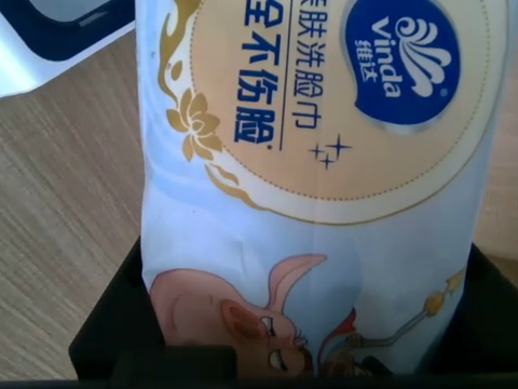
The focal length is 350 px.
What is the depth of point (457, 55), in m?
0.062
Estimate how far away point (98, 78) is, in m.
0.214
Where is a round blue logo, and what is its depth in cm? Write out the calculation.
Position in the image: (400, 36)
Edges: (352, 63), (459, 63)
Span in pixels = 459 - 352 = 107 px
Physical span ~ 1.9 cm
Distance = focal length * physical span / span in pixels = 350 * 1.9 / 107 = 6.2 cm
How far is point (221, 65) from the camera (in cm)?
6.3
